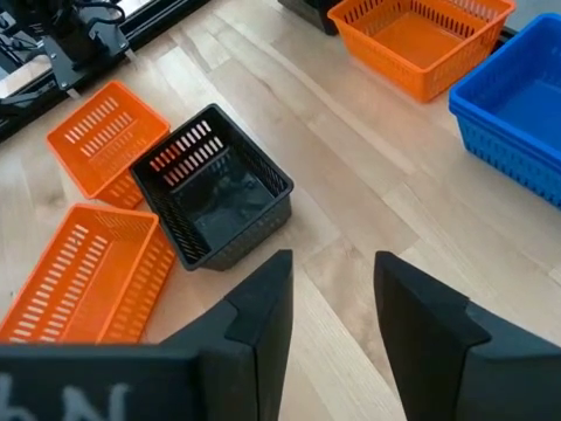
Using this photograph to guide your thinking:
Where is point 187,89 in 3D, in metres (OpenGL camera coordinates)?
(-0.133, 0.174, -0.550)

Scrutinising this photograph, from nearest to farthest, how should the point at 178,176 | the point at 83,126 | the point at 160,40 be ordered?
1. the point at 178,176
2. the point at 83,126
3. the point at 160,40

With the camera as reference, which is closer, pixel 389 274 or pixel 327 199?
pixel 389 274

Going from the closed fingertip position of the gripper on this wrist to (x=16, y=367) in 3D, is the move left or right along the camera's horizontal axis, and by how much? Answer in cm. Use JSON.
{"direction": "left", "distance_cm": 4.0}

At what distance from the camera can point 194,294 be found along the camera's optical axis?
36.1 cm

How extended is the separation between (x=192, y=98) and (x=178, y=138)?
15.6 cm

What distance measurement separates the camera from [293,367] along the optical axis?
0.962ft

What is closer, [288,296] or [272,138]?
[288,296]

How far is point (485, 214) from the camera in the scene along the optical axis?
30.2 cm

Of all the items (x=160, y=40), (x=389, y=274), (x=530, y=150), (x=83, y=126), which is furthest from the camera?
(x=160, y=40)

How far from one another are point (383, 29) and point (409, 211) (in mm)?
253

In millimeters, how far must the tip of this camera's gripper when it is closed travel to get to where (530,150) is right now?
219

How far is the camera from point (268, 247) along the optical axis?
35.9cm

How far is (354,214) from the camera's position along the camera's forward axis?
34.5 centimetres

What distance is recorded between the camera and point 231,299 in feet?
0.245

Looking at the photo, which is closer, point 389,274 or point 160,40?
point 389,274

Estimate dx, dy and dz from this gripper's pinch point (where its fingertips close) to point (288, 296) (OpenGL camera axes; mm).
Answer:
(-14, -2, 20)

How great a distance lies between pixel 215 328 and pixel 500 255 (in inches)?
11.15

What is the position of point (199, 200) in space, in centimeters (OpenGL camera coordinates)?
(-8.8, 1.1, -41.9)

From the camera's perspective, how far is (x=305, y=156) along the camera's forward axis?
40.4 cm

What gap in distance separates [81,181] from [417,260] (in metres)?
0.372

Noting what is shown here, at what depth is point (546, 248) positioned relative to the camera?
272 millimetres

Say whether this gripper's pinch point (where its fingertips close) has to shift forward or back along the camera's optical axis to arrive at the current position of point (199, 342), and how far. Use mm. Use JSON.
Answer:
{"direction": "back", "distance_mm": 49}

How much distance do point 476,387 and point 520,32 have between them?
0.338 metres

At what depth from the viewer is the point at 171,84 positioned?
570 mm

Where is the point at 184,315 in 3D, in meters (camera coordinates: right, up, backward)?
(-0.088, -0.097, -0.353)

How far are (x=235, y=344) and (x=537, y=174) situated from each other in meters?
0.293
